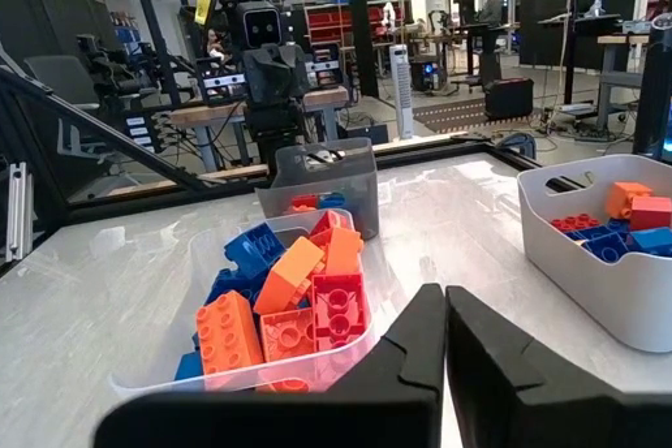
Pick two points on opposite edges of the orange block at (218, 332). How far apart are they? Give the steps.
Actual span ≈ 3.4 cm
Edges: (199, 337), (252, 326)
Apparent span = √((252 - 199)² + (337 - 326)²) = 54 px
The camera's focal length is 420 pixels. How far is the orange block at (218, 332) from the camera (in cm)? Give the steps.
Distance from the camera = focal length · actual span / apparent span = 420 · 3.4 / 54 = 26.4 cm
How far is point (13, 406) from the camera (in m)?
0.31
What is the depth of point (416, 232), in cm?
49.6
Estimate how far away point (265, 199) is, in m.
0.48
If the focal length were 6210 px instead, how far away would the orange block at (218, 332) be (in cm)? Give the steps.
Distance from the camera = focal length · actual span / apparent span = 6210 · 3.4 / 54 = 391.0 cm
